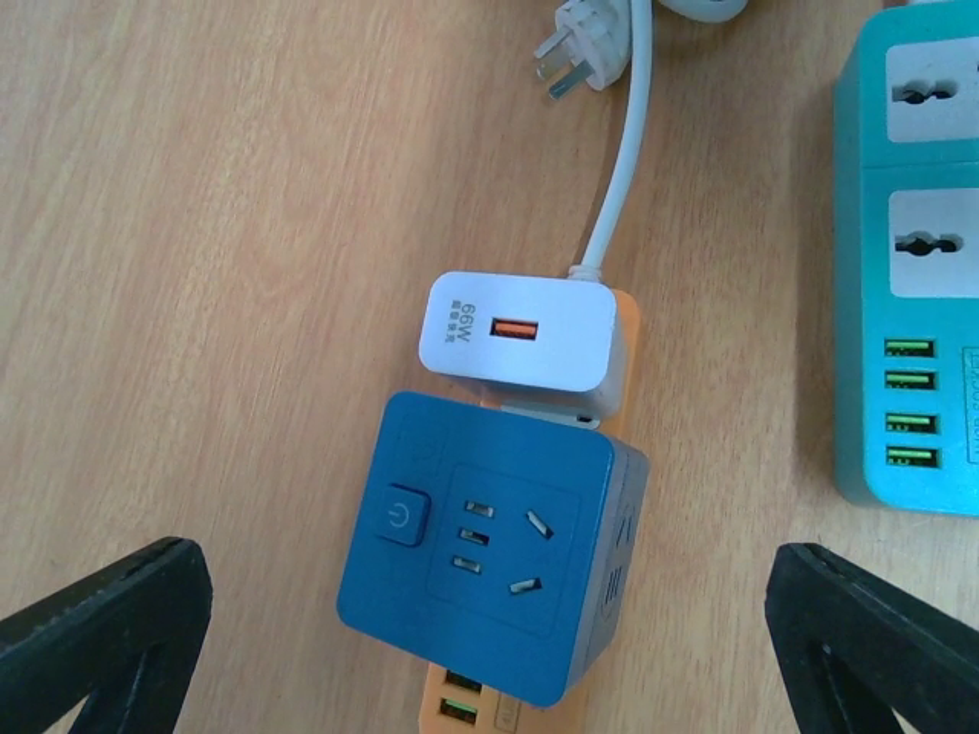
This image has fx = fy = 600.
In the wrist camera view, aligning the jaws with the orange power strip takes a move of 0.3 cm left and 10.7 cm down.
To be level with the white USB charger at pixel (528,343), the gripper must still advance 6.8 cm.
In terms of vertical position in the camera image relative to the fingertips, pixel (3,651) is further down.
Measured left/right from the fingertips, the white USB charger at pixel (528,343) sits 0.9 cm right.
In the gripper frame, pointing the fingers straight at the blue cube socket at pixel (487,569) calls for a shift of 0.1 cm left and 2.8 cm down.
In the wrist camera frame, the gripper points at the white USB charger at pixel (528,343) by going up.
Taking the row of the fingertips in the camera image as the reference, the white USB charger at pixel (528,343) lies above it.
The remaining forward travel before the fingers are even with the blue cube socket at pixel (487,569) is 2.9 cm.
